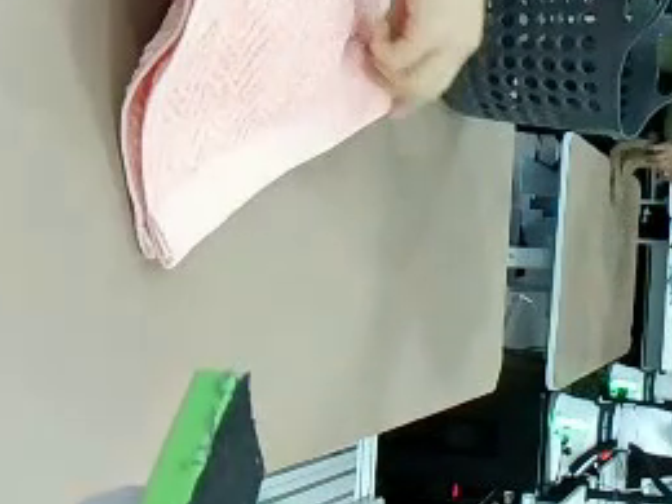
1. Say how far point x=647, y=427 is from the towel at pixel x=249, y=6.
1779 millimeters.
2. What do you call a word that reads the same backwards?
A palindrome
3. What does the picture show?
A folded pink towel lies on a beige tabletop beside a dark perforated basket, seen from a camera turned on its side.
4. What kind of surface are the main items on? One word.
Table
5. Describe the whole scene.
A pink towel is on a beige table, with a pale gripper or hand at its edge and a dark basket with holes next to it. A green and black object pokes in at the bottom of the view. Beyond the table are another table and some cluttered equipment with green lights.
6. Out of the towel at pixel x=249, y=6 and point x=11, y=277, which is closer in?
Point x=11, y=277.
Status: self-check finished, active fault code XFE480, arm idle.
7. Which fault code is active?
XFE480
